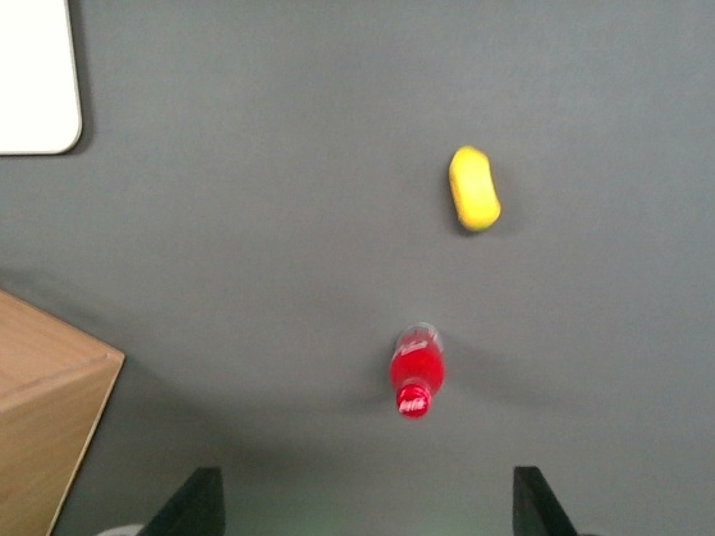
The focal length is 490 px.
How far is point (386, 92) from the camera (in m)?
0.530
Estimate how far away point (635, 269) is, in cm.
54.9
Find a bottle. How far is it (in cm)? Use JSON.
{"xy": [417, 363], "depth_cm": 44.5}
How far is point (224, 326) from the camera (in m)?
0.586
